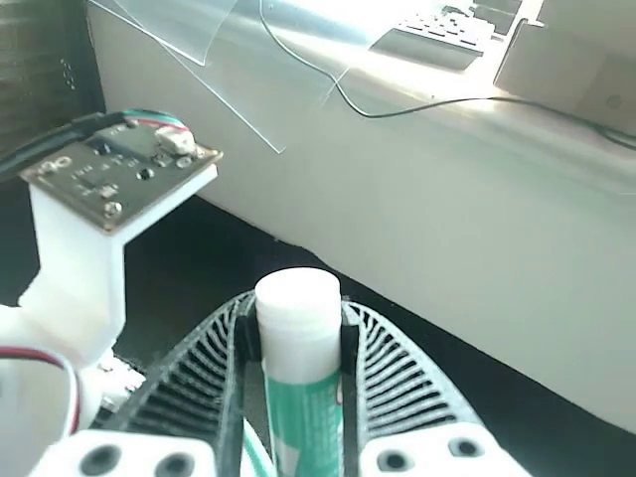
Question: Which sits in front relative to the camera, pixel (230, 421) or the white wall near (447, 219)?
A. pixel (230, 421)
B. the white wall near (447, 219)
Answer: A. pixel (230, 421)

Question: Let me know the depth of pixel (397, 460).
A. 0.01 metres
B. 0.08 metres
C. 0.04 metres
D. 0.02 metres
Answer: B. 0.08 metres

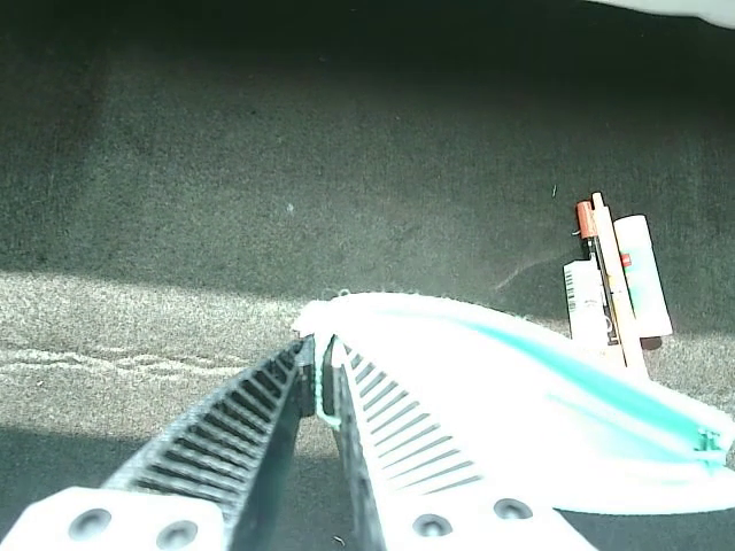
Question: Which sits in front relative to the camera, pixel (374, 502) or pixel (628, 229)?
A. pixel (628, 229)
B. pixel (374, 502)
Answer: B. pixel (374, 502)

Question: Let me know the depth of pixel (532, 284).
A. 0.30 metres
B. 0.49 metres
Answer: A. 0.30 metres

